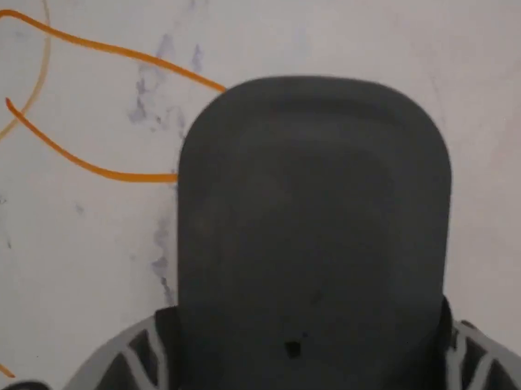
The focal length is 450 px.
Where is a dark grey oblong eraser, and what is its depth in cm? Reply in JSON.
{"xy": [311, 180], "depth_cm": 9.1}
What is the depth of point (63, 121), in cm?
12.0
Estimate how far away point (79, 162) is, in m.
0.121
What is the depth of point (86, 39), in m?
0.116
